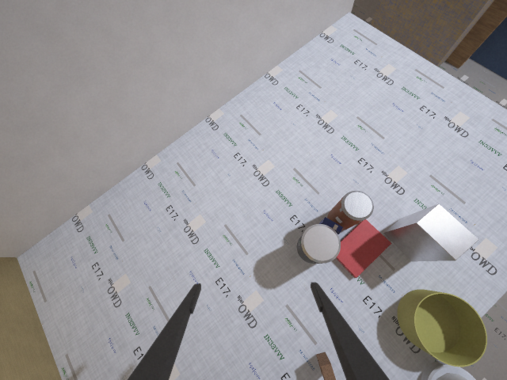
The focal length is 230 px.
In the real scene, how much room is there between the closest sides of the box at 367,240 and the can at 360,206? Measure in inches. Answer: ~0.3 in
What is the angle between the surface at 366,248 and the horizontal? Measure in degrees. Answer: ~0°
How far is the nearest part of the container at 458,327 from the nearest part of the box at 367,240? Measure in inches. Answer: ~3.3 in
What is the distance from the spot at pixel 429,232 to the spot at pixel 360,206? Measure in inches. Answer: ~4.5 in
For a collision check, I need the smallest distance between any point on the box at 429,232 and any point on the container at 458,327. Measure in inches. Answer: ~2.1 in
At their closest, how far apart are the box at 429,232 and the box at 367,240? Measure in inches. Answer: ~0.3 in
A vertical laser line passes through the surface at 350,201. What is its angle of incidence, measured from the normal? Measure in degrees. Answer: ~0°
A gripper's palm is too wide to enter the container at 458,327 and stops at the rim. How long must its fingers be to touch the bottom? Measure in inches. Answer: ~2.1 in
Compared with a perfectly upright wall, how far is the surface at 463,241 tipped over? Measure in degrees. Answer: ~90°
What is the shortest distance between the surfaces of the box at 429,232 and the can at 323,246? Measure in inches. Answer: ~4.9 in
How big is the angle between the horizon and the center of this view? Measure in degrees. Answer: ~71°
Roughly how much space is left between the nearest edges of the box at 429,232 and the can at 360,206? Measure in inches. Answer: ~2.7 in
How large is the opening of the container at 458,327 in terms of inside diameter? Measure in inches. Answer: ~4.1 in
